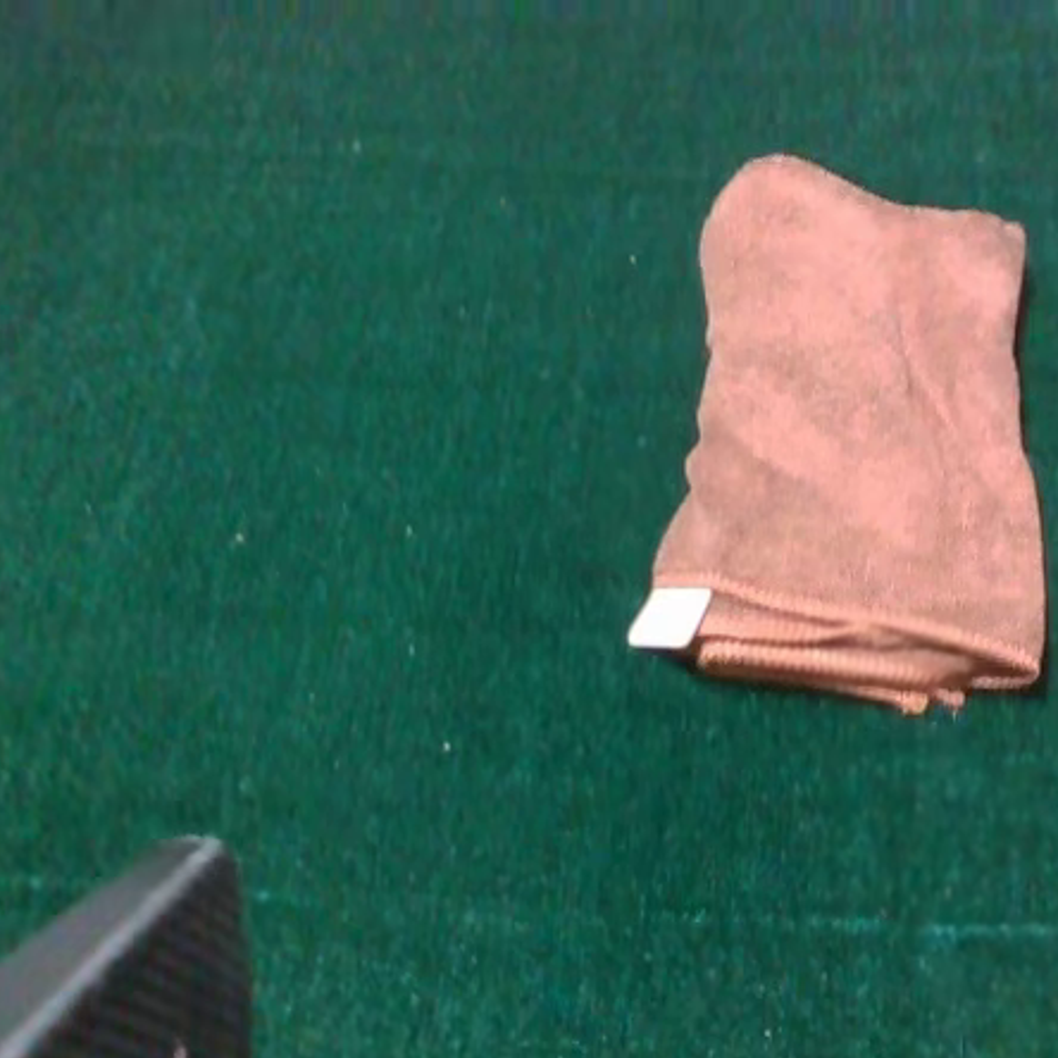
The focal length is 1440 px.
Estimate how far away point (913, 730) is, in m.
0.415
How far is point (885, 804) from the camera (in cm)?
40.3
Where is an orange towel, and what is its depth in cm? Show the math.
Location: (861, 530)
Opposite edges: (700, 412), (1025, 459)
Size in the image = √((1025 - 700)² + (459 - 412)²) = 328 px
True size ≈ 10.3 cm
Depth = focal length · true size / size in the image = 1440 · 10.3 / 328 = 45.2 cm
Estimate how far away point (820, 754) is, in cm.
41.2
